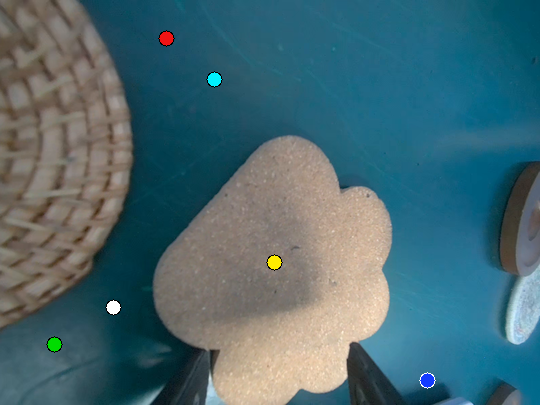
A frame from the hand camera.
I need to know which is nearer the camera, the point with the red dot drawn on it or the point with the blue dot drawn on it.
the point with the red dot drawn on it
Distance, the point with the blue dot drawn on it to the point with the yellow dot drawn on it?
19.8cm
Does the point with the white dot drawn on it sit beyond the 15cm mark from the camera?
no
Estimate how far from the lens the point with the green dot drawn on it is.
7.0cm
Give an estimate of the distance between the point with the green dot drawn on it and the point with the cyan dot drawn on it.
9.5cm
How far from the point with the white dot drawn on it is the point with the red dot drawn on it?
8.3cm
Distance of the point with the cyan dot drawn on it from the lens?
8.3cm
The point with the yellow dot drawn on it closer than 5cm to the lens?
no
